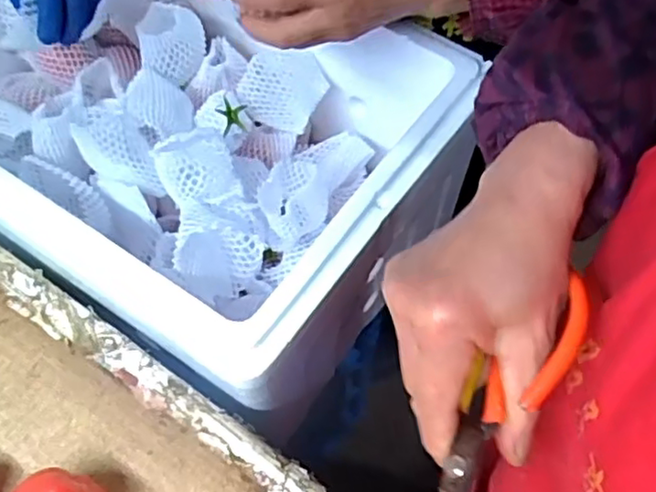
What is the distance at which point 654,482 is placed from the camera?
218 mm

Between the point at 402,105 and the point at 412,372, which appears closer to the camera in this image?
the point at 412,372

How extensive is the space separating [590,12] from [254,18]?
0.256 m

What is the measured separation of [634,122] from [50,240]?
1.431 ft

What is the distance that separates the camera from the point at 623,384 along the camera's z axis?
254mm

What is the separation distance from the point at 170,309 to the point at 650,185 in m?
0.328

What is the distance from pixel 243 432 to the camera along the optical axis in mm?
469

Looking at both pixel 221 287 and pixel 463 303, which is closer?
pixel 463 303

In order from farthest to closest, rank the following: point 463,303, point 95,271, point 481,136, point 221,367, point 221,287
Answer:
point 221,287 → point 95,271 → point 221,367 → point 481,136 → point 463,303

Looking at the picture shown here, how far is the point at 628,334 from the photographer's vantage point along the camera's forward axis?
261 millimetres

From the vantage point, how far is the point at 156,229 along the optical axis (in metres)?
0.596

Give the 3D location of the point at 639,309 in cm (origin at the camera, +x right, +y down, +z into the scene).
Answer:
(12.4, 2.6, 25.8)

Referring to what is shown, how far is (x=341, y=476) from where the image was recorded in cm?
118.3

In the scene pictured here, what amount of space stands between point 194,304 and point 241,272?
4.17 inches

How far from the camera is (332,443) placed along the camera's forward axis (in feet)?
3.890

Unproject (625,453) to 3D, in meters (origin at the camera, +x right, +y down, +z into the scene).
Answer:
(0.113, 0.079, 0.239)

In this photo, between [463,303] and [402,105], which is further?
[402,105]

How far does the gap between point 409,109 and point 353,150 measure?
94 millimetres

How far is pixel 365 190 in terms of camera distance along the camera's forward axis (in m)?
0.520

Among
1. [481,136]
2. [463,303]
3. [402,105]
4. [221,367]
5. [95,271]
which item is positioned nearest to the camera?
[463,303]

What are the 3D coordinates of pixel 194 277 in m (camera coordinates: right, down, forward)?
(-0.105, 0.027, 0.524)

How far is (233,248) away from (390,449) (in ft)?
2.505

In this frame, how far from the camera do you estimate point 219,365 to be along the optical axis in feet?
1.524
